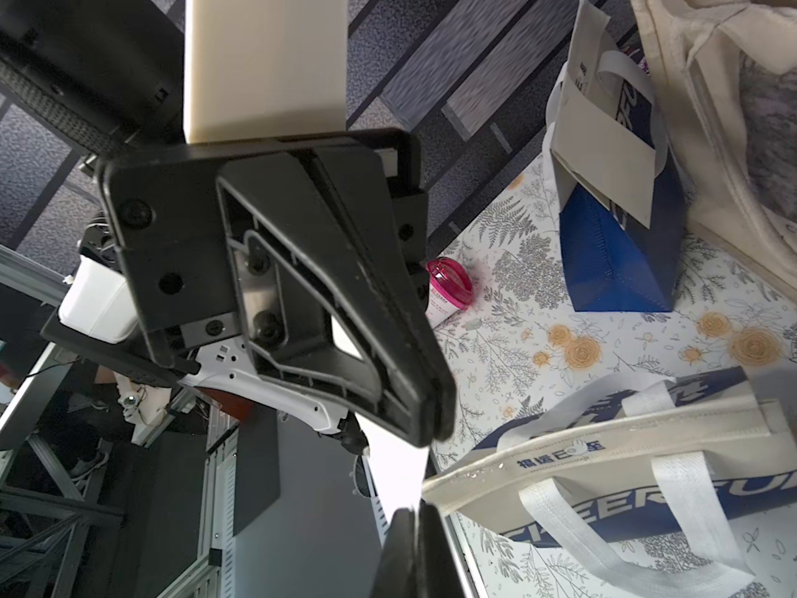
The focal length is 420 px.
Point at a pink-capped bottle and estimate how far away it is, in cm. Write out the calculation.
Position in the image: (451, 292)
Edge pixels: (449, 317), (450, 258)
Size in the image = √((450 - 449)² + (317 - 258)²) = 59 px
Actual size ≈ 9.5 cm
Distance = focal length × actual size / size in the image = 420 × 9.5 / 59 = 67.6 cm
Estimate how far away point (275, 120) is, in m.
0.129
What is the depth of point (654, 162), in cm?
42.3
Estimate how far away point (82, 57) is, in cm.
15.6
